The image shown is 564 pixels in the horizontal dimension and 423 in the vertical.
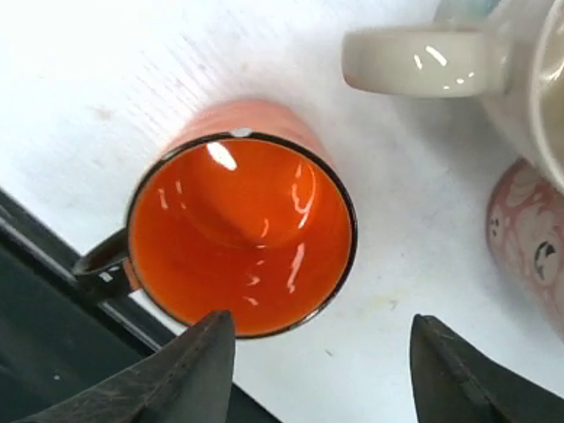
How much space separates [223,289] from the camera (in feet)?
0.843

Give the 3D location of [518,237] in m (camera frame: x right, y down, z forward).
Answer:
(0.114, 0.012, 0.267)

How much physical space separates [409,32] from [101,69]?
0.169 metres

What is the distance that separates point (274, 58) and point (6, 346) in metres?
0.221

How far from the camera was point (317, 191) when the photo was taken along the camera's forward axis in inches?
11.43

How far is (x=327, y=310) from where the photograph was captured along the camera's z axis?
1.082ft

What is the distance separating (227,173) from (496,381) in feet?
0.727

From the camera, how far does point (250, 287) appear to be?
0.262m

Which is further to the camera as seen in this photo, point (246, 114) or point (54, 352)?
point (54, 352)

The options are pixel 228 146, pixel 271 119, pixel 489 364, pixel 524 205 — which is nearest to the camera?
pixel 489 364

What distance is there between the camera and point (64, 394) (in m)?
0.347

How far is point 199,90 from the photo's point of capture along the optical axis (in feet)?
0.935

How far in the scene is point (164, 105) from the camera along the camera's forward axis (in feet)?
0.943

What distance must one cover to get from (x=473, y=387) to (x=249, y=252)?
0.219 metres

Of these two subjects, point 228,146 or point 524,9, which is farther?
point 228,146

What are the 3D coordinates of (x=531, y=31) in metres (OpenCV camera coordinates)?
(0.066, -0.048, 0.150)

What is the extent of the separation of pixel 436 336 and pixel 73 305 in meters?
0.260

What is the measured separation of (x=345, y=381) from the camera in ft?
1.145

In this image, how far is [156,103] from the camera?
0.287 meters

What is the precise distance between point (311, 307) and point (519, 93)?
0.118 meters

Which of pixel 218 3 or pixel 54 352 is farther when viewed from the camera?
pixel 54 352

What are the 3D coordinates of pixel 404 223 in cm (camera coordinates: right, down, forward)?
(6.8, 0.7, 31.1)

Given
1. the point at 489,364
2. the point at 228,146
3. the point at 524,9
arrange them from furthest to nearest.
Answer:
the point at 228,146 > the point at 524,9 > the point at 489,364
